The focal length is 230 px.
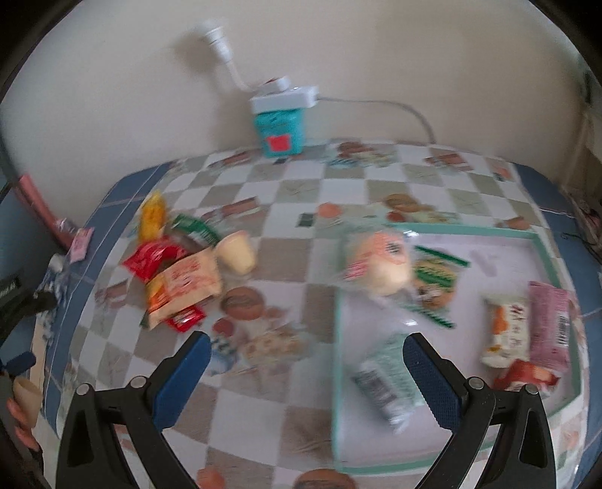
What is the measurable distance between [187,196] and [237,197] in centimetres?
11.8

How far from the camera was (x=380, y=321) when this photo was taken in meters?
0.204

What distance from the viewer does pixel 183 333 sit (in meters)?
0.223

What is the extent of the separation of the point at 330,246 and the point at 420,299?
118mm

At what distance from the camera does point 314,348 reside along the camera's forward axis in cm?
20.2

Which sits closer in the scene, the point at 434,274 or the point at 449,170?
the point at 434,274

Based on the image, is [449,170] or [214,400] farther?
[449,170]

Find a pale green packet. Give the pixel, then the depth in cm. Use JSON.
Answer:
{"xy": [388, 376], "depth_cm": 15.1}

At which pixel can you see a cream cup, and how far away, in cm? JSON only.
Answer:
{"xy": [237, 251], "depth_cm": 24.1}

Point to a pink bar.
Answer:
[549,327]

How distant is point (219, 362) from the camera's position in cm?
20.2

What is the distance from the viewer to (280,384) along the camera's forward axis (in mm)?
185

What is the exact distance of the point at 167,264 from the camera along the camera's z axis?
0.834 ft

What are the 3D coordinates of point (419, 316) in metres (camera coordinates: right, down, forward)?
(0.110, 0.049, 0.201)

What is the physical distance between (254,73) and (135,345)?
1.590 ft

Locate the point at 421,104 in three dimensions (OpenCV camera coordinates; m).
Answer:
(0.224, -0.309, 0.323)

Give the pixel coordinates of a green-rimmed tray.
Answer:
(546, 259)

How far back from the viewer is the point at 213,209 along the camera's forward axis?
1.108 feet

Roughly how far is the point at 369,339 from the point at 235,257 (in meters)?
0.159

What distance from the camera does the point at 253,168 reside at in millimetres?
392

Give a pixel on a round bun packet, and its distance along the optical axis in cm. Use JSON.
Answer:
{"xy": [380, 265], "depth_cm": 17.5}

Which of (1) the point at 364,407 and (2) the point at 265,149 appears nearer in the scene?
(1) the point at 364,407
